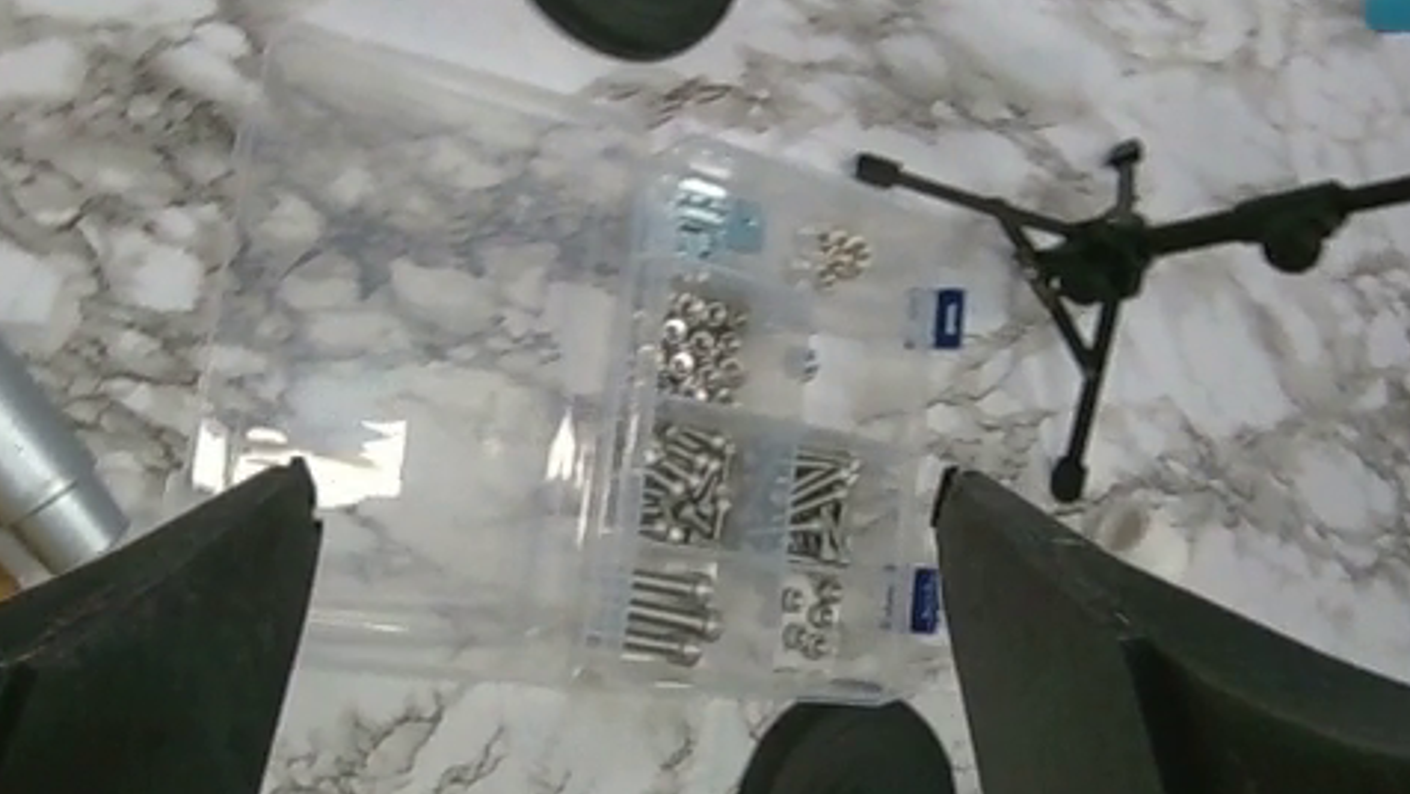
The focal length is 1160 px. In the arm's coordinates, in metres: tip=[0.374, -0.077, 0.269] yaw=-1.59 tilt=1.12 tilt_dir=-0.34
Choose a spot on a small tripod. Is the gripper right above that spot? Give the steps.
Small tripod: pixel (1097, 262)
Going straight down, the gripper lands at: (215, 515)
Gap right in the picture ≈ 0.352 m
Gap up in the picture ≈ 0.111 m
Picture right, in the arm's axes = (cos(yaw), sin(yaw)) = (cos(-1.59), sin(-1.59)) = (-0.019, -1.000)
Picture up, in the arm's axes = (-sin(yaw), cos(yaw)) = (1.000, -0.019)
Move = gap right · picture right + gap up · picture up = 0.352 · (-0.019, -1.000) + 0.111 · (1.000, -0.019) = (0.104, -0.354) m
New position = tip + move = (0.374, -0.077) + (0.104, -0.354) = (0.478, -0.431) m
Distance to move = √(0.104² + (-0.354)²) = 0.369 m
Lined up (within 0.02 m)? 0.369 ≥ 0.02, so no
